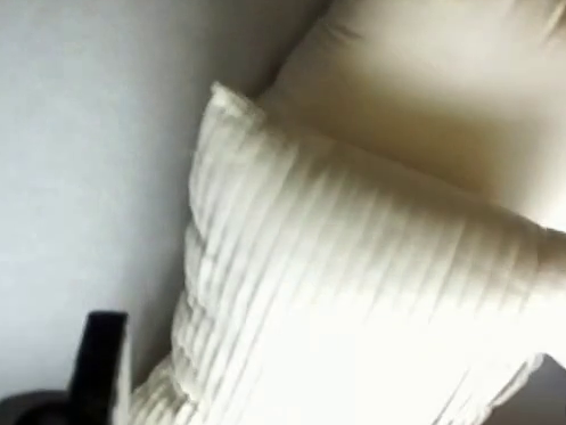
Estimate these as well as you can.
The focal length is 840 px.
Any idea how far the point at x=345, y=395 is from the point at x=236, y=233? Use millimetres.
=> roughly 139 millimetres
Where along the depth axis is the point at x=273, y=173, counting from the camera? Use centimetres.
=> roughly 55.4 centimetres
